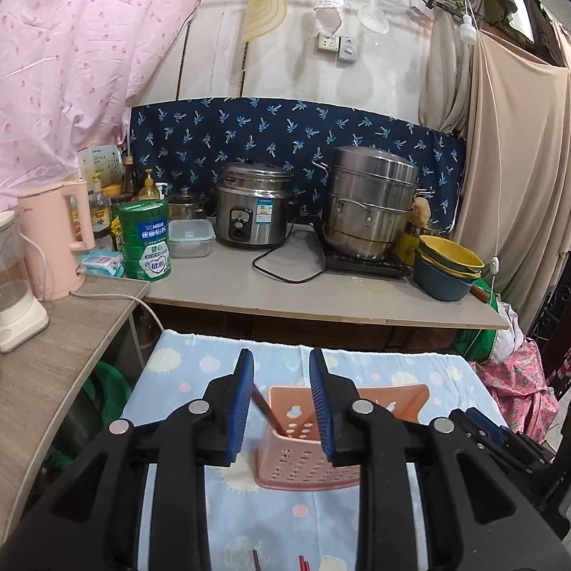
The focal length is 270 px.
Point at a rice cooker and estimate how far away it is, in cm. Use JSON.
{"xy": [254, 207], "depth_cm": 78.0}
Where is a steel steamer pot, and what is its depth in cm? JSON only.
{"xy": [371, 187], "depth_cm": 67.2}
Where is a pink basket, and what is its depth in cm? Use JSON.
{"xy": [290, 462], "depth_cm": 22.8}
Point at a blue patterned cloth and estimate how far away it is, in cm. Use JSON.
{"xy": [186, 139], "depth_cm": 93.6}
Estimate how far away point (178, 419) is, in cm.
7.0
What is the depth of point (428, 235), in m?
0.805
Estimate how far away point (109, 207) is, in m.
0.751
